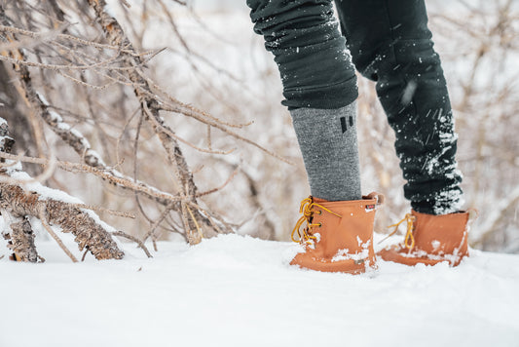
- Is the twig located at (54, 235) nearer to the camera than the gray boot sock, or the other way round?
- Going with the twig.
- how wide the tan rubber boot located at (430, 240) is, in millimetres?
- 103 mm or so.
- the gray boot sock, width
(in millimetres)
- Close to 97 mm.
